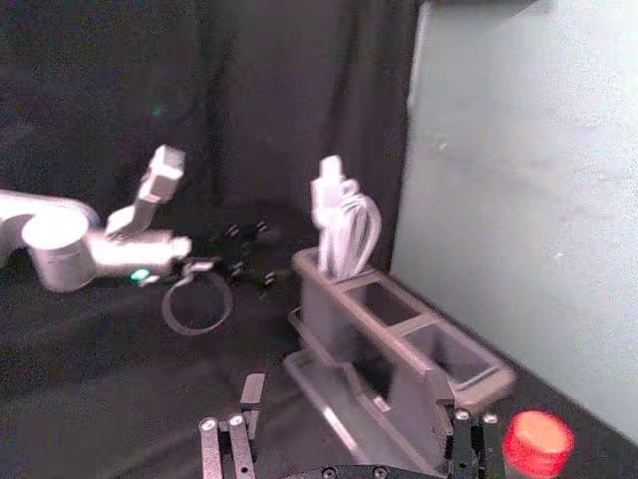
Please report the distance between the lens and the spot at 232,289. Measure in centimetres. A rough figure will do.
Somewhere near 64 cm.
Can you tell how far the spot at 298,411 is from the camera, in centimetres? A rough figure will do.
Close to 44 cm.
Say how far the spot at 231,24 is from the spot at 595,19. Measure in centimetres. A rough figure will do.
Roughly 66 cm.
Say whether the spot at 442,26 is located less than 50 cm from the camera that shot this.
Nope.
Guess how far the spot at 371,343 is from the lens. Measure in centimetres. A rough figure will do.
Around 55 cm.
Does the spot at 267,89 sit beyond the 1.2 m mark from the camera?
Nope.
